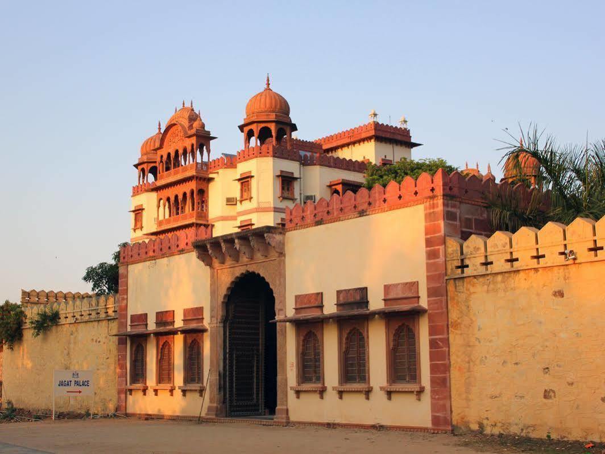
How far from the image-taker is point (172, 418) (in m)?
22.4

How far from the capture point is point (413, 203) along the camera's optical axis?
16609 millimetres

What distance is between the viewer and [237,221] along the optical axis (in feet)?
161

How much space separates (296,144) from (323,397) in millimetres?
34993

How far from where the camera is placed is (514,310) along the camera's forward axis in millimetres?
14633

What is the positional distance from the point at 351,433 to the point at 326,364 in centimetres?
222

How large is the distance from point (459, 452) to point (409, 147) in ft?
142

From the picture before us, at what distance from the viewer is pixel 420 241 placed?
16344 millimetres

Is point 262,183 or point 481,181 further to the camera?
point 262,183

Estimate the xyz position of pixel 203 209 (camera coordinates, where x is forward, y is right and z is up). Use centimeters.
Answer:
(5191, -597, 107)

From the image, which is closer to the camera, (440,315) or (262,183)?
(440,315)

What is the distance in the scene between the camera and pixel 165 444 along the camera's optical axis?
15.3 meters

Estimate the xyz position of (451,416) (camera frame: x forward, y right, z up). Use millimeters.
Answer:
(15445, 2690, -3412)

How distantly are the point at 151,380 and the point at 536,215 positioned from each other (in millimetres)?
11583

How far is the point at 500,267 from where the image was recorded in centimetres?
1498

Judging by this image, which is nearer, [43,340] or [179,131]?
[43,340]

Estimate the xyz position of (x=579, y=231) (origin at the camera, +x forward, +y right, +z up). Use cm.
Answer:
(1375, 445, -7)

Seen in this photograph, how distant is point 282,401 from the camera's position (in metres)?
19.3

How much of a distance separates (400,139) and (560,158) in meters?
37.3

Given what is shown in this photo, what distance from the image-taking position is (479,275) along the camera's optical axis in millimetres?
15289

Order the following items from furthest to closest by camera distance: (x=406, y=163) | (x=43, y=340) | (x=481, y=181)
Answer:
(x=406, y=163), (x=43, y=340), (x=481, y=181)

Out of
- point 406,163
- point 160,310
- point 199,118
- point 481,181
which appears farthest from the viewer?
point 199,118

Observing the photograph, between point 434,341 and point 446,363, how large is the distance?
467 millimetres
